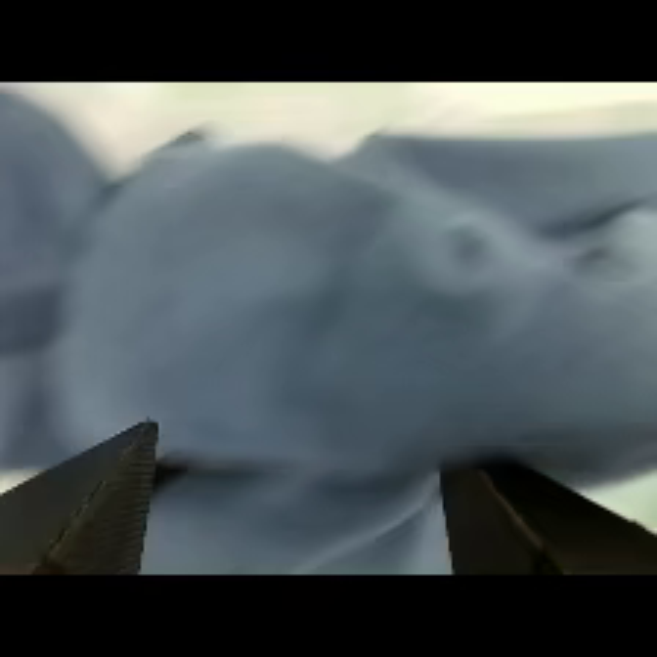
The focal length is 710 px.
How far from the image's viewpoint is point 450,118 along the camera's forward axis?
0.310m

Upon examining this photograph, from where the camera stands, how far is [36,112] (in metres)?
0.233

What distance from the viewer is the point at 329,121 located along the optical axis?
0.285 m

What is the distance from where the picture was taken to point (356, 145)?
0.293 m

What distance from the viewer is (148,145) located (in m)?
0.255

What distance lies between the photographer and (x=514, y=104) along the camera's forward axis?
12.79 inches

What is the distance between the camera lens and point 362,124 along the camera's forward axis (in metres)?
0.292

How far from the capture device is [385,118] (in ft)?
0.972

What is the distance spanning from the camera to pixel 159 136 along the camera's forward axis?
0.840 feet
